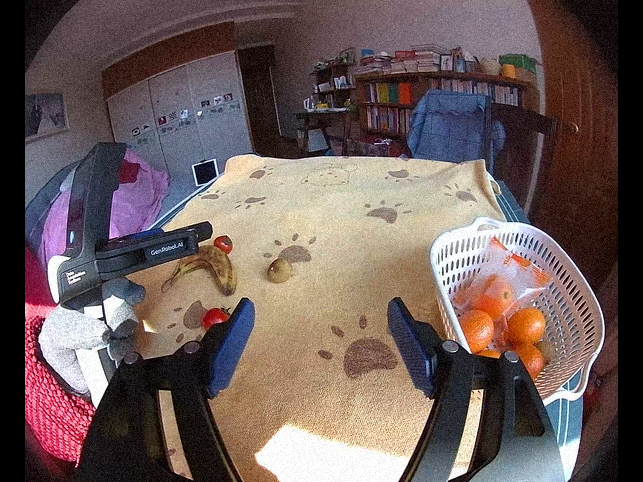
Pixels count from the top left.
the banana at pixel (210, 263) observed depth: 266 millimeters
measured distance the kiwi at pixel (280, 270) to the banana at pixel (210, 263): 98 millimeters
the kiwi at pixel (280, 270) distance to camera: 246 millimeters
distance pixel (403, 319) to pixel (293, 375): 124 millimeters
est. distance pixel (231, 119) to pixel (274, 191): 3589 millimeters
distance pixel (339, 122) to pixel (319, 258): 3021 millimeters
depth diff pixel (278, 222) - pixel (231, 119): -2815 millimeters
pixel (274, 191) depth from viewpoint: 444 millimeters
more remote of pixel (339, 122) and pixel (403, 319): pixel (339, 122)
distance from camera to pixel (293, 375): 169 millimeters
